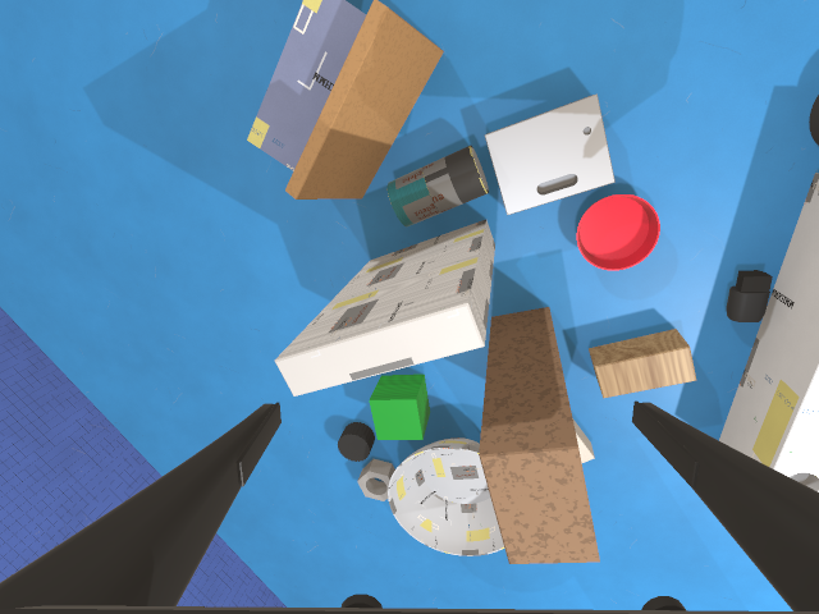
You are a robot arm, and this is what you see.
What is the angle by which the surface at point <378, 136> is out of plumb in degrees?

16 degrees

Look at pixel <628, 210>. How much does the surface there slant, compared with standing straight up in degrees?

90 degrees

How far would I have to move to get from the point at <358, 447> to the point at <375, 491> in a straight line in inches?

2.2 inches

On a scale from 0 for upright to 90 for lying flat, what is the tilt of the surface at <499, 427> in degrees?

0 degrees

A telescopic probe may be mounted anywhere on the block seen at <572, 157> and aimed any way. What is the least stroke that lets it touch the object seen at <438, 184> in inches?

0.3 inches

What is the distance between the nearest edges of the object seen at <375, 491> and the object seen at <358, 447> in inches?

0.5 inches

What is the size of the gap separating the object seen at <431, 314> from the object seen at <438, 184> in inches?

0.7 inches

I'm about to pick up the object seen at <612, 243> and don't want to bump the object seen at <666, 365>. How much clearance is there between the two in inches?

2.4 inches

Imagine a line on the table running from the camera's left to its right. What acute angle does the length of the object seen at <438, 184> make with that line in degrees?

24 degrees

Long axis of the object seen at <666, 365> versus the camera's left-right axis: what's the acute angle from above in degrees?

21 degrees

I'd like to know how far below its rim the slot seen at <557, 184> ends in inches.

0.5 inches

